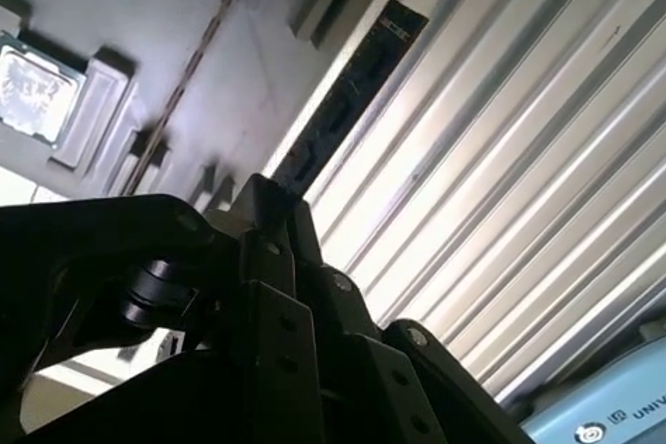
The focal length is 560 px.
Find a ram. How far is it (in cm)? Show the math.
Location: (351, 92)
Endpoints: (331, 87), (365, 110)
Span in pixels = √((365 - 331)² + (110 - 87)²) = 41 px
Real span ≈ 1.1 cm
Depth = focal length · real span / span in pixels = 560 · 1.1 / 41 = 15.0 cm
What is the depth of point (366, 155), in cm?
26.8
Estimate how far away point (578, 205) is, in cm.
28.1
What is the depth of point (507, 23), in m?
0.238
